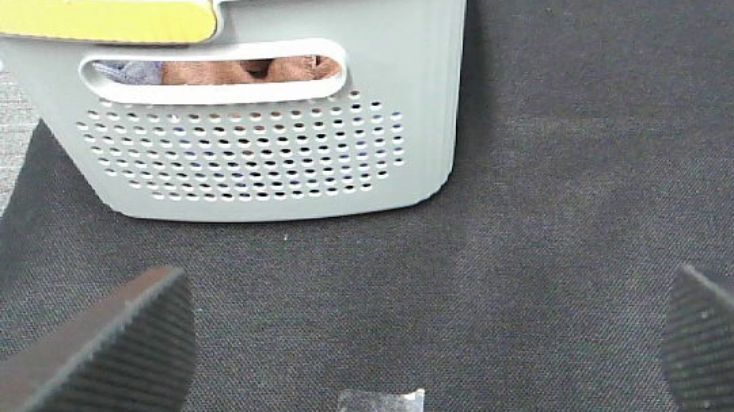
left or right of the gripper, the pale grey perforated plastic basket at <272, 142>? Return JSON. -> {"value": "left"}
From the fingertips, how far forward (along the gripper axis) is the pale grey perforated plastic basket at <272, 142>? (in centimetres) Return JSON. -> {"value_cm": 23.1}
